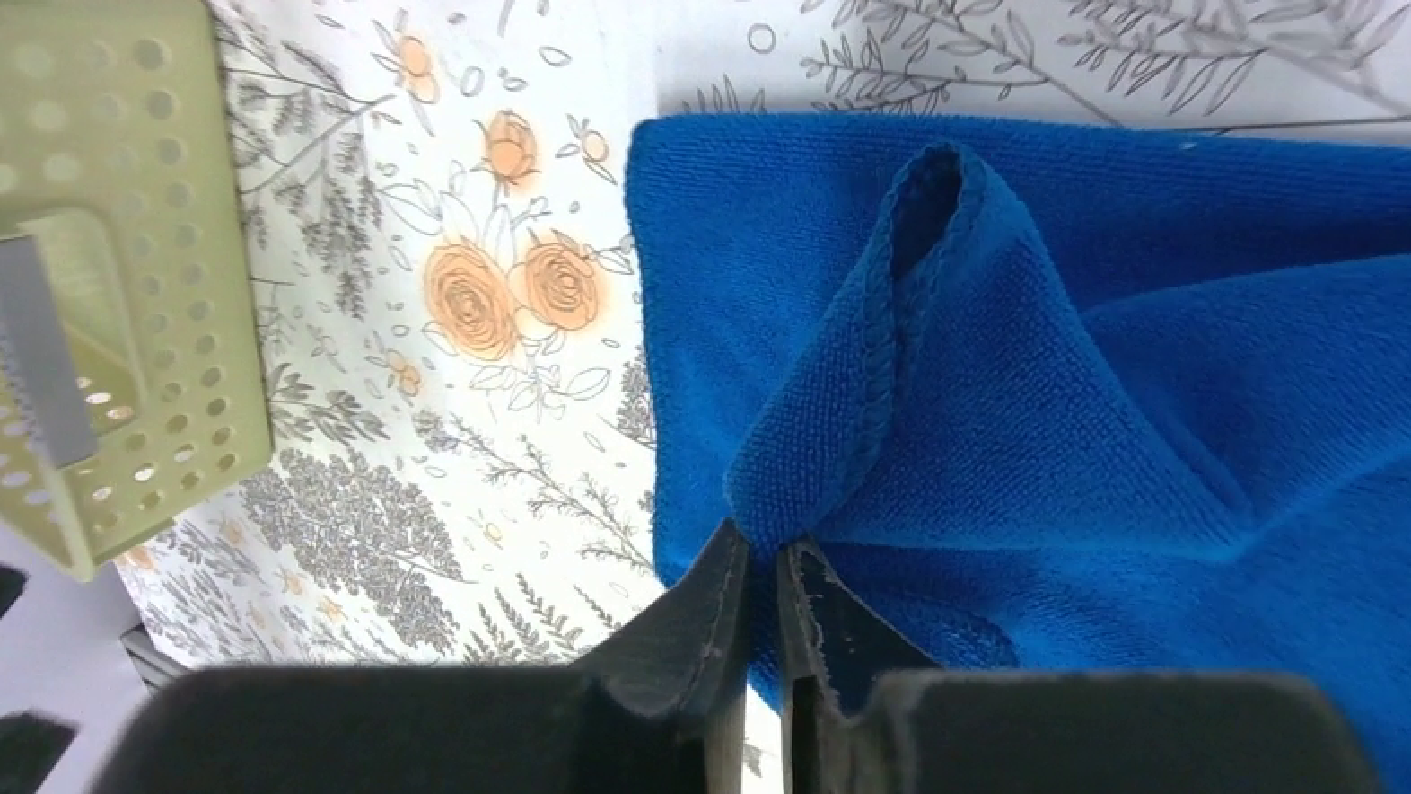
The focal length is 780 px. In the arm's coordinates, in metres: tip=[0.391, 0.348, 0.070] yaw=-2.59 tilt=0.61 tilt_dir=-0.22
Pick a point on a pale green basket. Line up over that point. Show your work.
Pale green basket: pixel (135, 414)
Where the gripper would land: (876, 410)
Gap right in the image ≈ -0.257 m
Gap up in the image ≈ -0.031 m
Image right, in the arm's axes = (cos(yaw), sin(yaw)) = (cos(-2.59), sin(-2.59)) = (-0.852, -0.524)
Image up, in the arm's axes = (-sin(yaw), cos(yaw)) = (0.524, -0.852)
Move = gap right × image right + gap up × image up = -0.257 × (-0.852, -0.524) + (-0.031) × (0.524, -0.852) = (0.203, 0.161) m
Goal = tip + move = (0.391, 0.348) + (0.203, 0.161) = (0.594, 0.509) m
Distance to move = √(0.203² + 0.161²) = 0.259 m
Lined up to begin with (within 0.02 m)? 0.259 ≥ 0.02, so no
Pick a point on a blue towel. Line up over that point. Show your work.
Blue towel: pixel (1101, 367)
Where the gripper would land: (876, 410)
Gap right in the image ≈ 0.052 m
Gap up in the image ≈ 0.034 m
Image right, in the arm's axes = (cos(yaw), sin(yaw)) = (cos(-2.59), sin(-2.59)) = (-0.852, -0.524)
Image up, in the arm's axes = (-sin(yaw), cos(yaw)) = (0.524, -0.852)
Move = gap right × image right + gap up × image up = 0.052 × (-0.852, -0.524) + 0.034 × (0.524, -0.852) = (-0.026, -0.056) m
Goal = tip + move = (0.391, 0.348) + (-0.026, -0.056) = (0.365, 0.292) m
Distance to move = √((-0.026)² + (-0.056)²) = 0.062 m
Lined up to begin with (within 0.02 m)? 0.062 ≥ 0.02, so no
